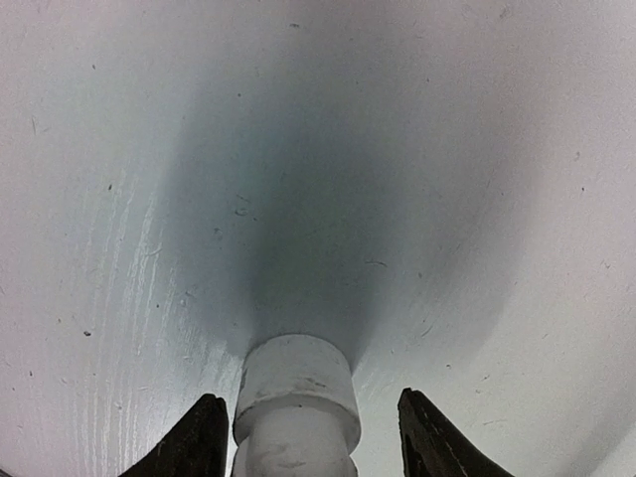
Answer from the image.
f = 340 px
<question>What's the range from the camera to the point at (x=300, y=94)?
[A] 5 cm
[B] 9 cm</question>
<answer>B</answer>
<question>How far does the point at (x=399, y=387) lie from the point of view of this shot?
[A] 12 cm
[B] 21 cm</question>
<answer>A</answer>
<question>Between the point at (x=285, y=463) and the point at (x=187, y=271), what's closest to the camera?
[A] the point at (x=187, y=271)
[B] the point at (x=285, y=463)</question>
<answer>B</answer>
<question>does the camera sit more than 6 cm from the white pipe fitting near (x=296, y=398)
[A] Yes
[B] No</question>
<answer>A</answer>
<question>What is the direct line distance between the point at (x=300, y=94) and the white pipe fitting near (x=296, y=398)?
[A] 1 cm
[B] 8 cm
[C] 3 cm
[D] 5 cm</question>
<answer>B</answer>
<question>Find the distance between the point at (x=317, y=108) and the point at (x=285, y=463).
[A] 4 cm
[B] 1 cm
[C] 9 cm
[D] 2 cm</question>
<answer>C</answer>
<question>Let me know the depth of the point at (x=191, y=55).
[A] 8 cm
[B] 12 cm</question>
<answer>A</answer>
